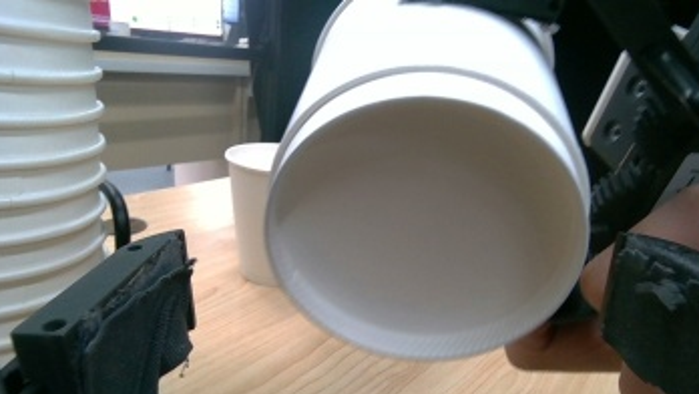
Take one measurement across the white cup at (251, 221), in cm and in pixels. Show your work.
Physical size ≈ 12.2 cm
Opposite edges: (251, 143), (251, 280)
Size in the image = 280 - 143 = 137 px
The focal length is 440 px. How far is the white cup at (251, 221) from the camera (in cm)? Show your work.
Depth = focal length × physical size / size in the image = 440 × 12.2 / 137 = 39.2 cm
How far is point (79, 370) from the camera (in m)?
0.071
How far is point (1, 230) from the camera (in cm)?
14.9
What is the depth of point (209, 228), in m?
0.482
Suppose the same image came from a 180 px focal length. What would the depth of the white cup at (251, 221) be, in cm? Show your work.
Depth = focal length × physical size / size in the image = 180 × 12.2 / 137 = 16.0 cm
